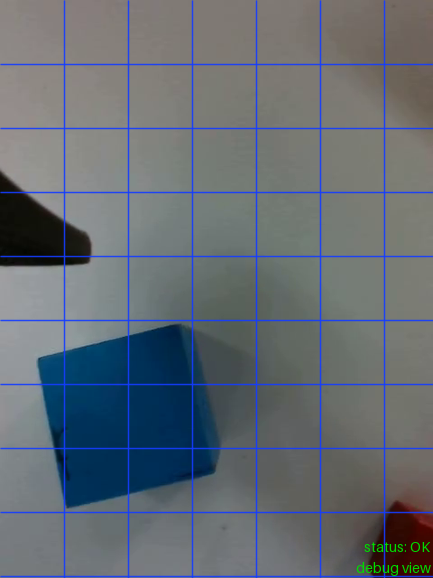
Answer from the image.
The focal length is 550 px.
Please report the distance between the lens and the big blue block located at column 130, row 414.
17.9 cm.
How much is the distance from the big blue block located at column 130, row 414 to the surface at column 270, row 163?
12.1 cm.
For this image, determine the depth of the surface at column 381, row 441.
22.2 cm.
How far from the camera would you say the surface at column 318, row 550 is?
22.0 cm.
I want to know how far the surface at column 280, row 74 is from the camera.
23.8 cm.
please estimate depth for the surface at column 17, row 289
23.5 cm.
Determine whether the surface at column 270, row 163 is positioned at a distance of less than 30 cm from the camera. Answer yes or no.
Yes.
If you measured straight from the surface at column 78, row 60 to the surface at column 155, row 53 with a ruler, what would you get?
3.4 cm.
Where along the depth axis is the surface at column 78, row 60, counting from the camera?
24.3 cm.
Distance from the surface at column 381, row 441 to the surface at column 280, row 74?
15.8 cm.
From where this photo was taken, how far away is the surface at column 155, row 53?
24.1 cm.
